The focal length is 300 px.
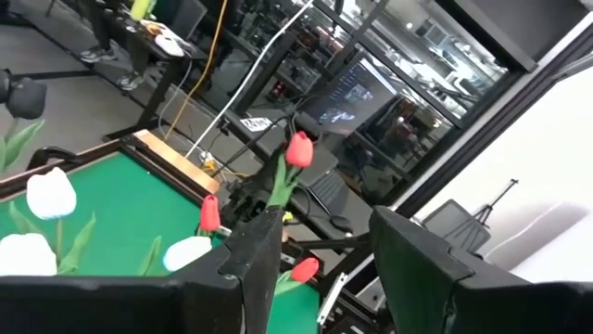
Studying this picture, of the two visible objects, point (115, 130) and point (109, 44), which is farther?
point (109, 44)

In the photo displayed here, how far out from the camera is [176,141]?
260.2 centimetres

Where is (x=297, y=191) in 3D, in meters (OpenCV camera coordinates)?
(-0.005, 0.087, 1.213)

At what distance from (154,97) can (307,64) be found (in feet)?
5.69

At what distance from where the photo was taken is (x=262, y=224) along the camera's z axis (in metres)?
0.09

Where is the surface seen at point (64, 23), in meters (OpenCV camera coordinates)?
(-2.319, -1.443, 2.931)

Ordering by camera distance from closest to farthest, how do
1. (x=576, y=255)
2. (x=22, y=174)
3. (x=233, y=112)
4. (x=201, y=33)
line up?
(x=22, y=174)
(x=233, y=112)
(x=576, y=255)
(x=201, y=33)

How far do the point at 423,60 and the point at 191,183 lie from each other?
3.36m

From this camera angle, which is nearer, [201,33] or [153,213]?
[153,213]

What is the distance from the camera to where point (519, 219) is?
10.707 feet

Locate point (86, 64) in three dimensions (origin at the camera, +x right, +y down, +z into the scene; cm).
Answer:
(-189.8, -94.0, 264.9)

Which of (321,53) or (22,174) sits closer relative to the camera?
(22,174)

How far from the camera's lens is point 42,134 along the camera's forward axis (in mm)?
1788

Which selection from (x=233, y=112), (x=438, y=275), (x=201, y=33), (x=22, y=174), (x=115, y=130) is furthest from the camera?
(x=201, y=33)

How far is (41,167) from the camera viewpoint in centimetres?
62.9

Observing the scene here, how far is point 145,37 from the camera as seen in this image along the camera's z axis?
1885 mm

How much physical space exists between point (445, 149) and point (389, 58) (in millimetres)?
1244

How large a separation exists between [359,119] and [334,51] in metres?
2.18

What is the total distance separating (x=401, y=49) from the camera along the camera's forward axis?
3441 millimetres

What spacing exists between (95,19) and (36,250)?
288.9 cm

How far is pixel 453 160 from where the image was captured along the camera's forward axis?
72.8 centimetres

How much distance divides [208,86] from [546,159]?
3.92m

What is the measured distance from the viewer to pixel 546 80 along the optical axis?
64.4 centimetres
